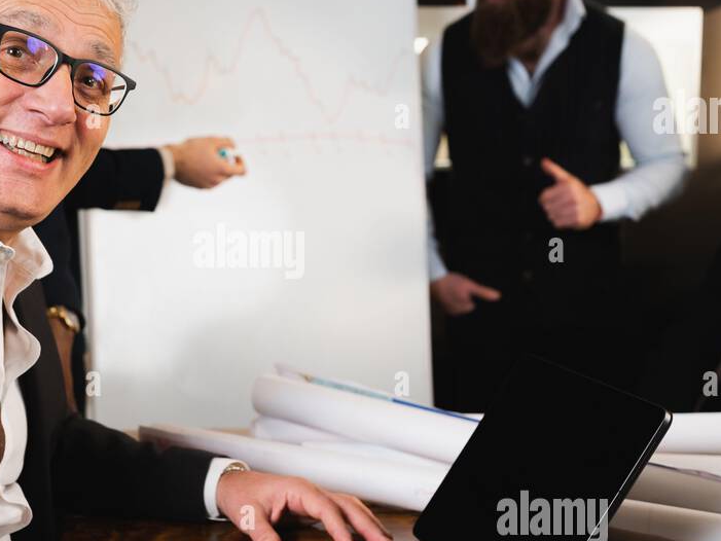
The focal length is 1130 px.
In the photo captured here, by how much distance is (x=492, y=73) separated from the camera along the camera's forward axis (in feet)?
11.1

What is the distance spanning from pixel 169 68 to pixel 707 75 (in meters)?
2.41

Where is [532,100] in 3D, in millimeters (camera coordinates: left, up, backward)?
(-492, 491, -3348)

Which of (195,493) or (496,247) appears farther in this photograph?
(496,247)

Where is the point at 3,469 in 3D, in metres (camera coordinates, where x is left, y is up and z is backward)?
(0.40, -0.22, -1.23)

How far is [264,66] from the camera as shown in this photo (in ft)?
10.4

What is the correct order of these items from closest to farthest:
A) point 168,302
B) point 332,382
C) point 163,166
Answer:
point 332,382, point 163,166, point 168,302

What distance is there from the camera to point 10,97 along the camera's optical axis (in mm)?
1146

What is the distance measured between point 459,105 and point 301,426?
6.81 ft

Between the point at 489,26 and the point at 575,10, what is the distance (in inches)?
10.1

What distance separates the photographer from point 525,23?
3322mm

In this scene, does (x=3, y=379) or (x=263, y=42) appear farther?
(x=263, y=42)

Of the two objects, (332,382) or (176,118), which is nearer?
(332,382)

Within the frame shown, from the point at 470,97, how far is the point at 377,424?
7.02ft

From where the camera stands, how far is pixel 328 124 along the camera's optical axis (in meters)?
3.26

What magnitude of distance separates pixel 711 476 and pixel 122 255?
196 cm

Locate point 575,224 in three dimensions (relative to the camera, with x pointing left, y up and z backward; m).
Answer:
(-0.58, 0.12, -3.15)

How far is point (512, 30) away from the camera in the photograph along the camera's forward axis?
3.31 m

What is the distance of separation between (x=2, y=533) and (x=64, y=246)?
3.24ft

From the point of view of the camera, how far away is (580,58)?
3.33 meters

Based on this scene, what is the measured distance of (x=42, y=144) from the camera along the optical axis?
117cm

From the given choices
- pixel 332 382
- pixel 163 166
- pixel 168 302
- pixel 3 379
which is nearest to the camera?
pixel 3 379

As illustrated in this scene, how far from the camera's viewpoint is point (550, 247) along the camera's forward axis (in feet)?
10.8
